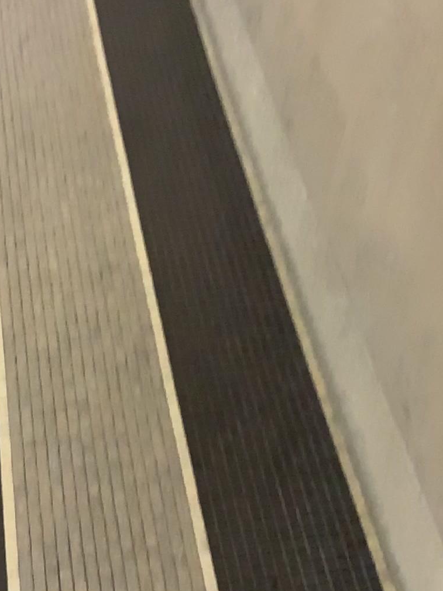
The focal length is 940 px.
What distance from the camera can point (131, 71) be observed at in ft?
7.50

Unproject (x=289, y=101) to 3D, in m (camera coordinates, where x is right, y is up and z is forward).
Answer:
(0.13, 0.36, 1.78)

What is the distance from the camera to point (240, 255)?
194cm

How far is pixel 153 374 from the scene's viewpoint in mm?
1705

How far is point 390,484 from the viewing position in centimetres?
147

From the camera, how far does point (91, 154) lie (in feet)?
6.80

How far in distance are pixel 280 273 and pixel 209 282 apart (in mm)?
146

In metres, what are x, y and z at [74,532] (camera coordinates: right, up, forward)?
(-0.24, -0.38, 1.48)

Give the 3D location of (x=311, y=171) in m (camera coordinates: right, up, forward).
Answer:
(0.16, 0.22, 1.70)

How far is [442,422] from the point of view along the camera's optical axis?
127 cm

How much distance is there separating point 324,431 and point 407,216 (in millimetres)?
511

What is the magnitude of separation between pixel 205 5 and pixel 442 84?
50.0 inches

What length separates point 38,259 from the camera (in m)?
1.85

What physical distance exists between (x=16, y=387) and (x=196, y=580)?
0.47 m

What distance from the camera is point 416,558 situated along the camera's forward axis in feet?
4.56

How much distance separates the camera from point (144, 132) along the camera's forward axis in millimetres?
2142
